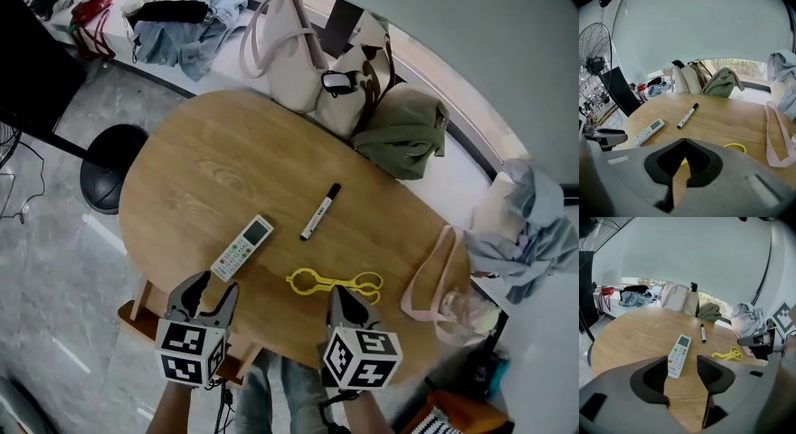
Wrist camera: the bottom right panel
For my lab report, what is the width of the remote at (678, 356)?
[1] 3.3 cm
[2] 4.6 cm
[2]
